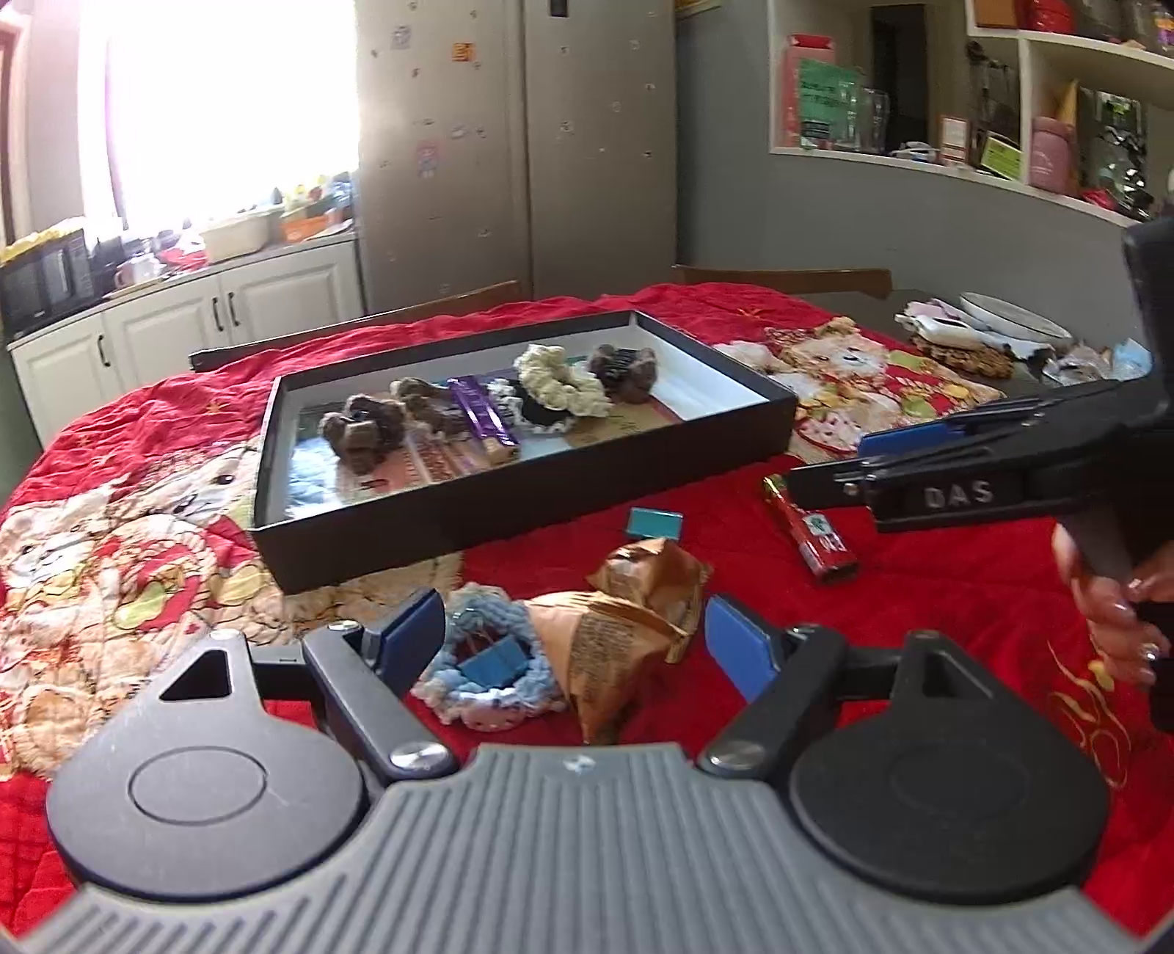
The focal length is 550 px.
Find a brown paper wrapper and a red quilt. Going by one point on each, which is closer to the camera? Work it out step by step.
Brown paper wrapper: at (601, 641), depth ≈ 17.6 cm
Red quilt: at (988, 588), depth ≈ 22.2 cm
Depths: 17.6 < 22.2
Closer: brown paper wrapper
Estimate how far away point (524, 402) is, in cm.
34.9
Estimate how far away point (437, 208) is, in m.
1.25
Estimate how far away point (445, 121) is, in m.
1.14
